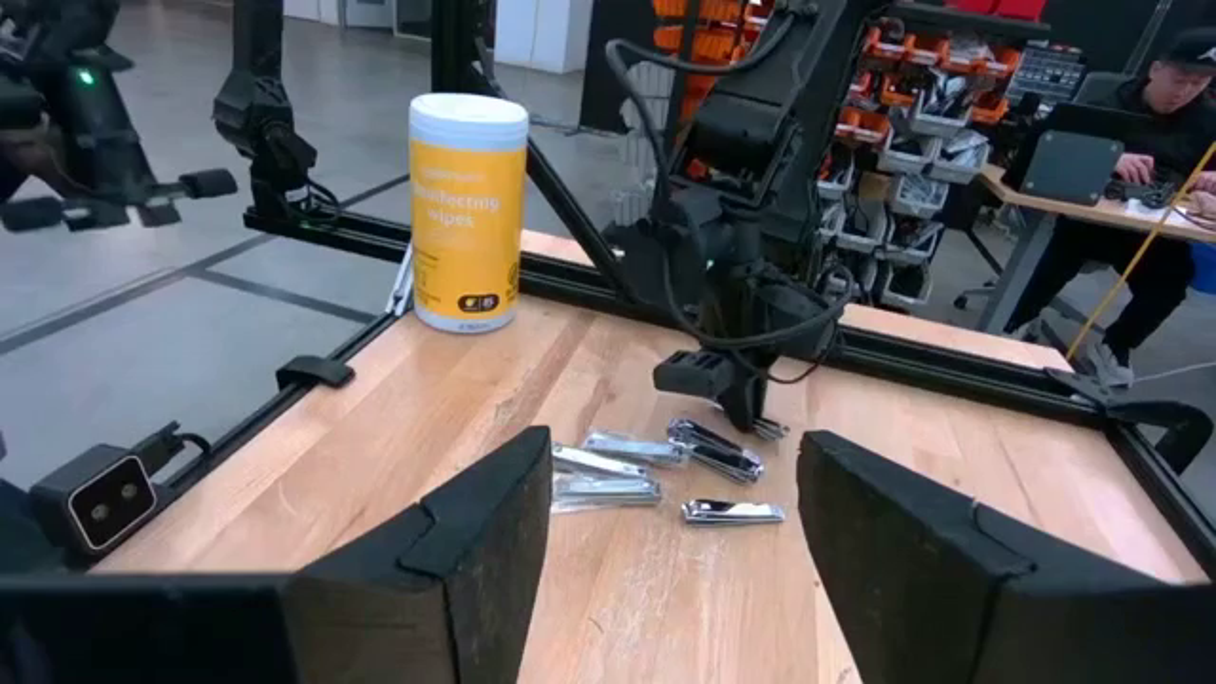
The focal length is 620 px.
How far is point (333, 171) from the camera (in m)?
3.141
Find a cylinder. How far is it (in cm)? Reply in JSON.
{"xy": [466, 126], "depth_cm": 52.1}
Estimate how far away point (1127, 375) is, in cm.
249.5
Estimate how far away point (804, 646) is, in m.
0.370
